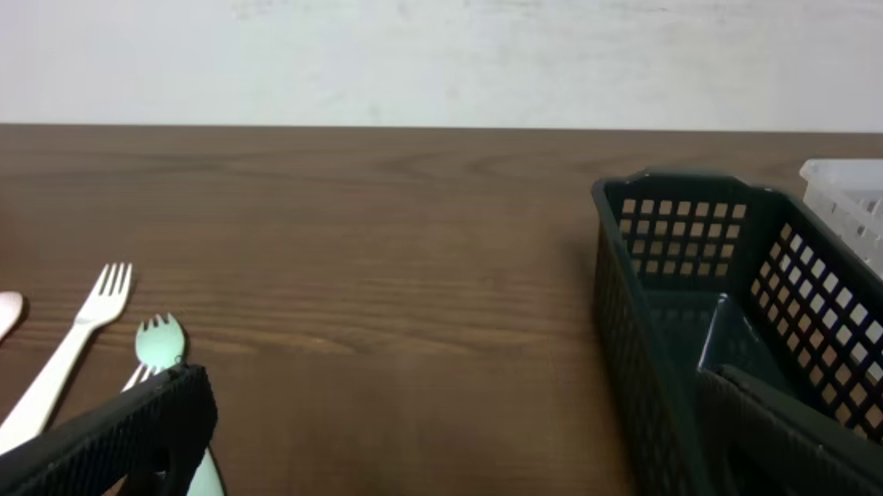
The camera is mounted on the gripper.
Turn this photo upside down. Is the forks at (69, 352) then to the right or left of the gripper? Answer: right
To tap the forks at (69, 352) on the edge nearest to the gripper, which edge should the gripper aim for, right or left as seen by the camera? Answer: right
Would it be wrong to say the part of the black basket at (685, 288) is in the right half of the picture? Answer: no
